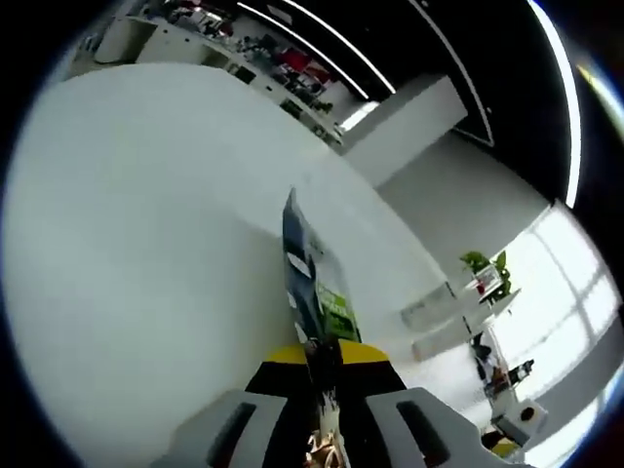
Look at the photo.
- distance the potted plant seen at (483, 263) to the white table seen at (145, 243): 106 centimeters.
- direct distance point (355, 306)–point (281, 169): 21 centimeters.
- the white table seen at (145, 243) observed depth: 8 centimeters.
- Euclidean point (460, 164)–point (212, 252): 346 centimeters.
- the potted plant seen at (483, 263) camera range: 73 centimeters.
